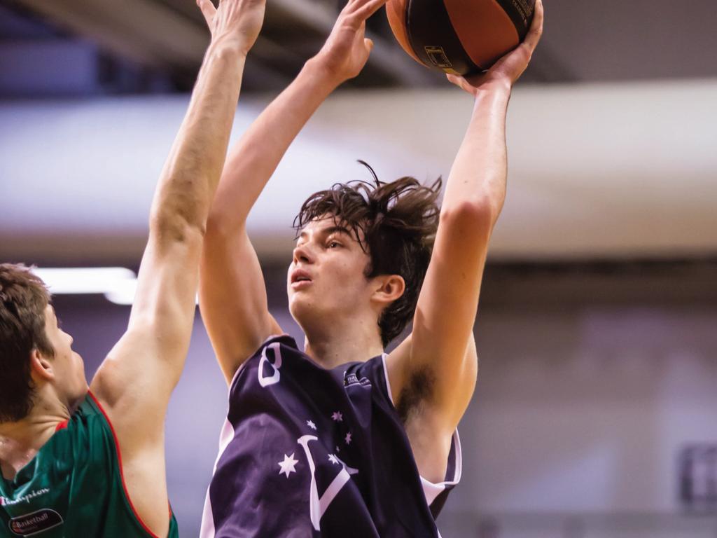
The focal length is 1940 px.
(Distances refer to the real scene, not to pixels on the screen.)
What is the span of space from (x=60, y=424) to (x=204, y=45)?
939cm

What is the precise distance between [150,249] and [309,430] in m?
0.54

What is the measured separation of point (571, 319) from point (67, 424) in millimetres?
12848

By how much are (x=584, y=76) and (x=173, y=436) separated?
17.0 feet

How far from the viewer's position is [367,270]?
4789 millimetres

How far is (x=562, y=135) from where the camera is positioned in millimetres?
12062

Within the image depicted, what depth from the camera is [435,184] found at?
5.20 m

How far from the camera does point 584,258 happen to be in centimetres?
1316

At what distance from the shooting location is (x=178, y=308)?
3832 mm

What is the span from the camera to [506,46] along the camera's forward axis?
15.5 feet

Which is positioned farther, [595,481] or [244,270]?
[595,481]

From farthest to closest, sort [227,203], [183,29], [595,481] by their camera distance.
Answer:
[595,481]
[183,29]
[227,203]

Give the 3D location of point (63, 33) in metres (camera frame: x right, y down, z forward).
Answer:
(-2.26, -1.80, 14.84)

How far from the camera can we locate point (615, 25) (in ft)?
47.4

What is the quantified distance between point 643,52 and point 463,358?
10401 mm

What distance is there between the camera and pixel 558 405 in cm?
1617

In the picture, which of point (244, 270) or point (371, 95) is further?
point (371, 95)

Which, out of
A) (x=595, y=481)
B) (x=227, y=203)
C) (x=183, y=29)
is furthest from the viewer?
(x=595, y=481)

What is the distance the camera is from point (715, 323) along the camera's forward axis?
52.4 ft

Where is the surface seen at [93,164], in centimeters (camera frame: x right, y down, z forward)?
(-179, -71, 1309)

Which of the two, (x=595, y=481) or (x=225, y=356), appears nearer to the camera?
(x=225, y=356)

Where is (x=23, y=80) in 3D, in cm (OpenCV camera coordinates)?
(-262, -147, 1520)

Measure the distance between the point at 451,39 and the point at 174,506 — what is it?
41.2 feet
